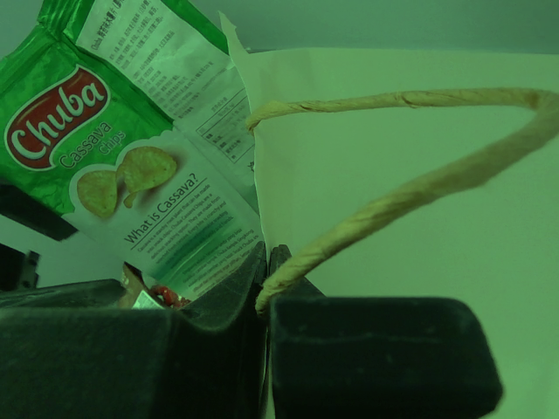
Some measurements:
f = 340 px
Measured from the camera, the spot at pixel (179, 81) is 0.21 metres away.
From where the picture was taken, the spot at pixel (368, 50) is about 0.53 metres away.
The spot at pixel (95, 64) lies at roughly 0.21 metres from the camera.
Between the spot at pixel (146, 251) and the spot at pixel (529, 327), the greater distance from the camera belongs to the spot at pixel (529, 327).
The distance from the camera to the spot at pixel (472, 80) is 0.42 metres.
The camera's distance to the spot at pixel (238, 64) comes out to 0.21 metres.
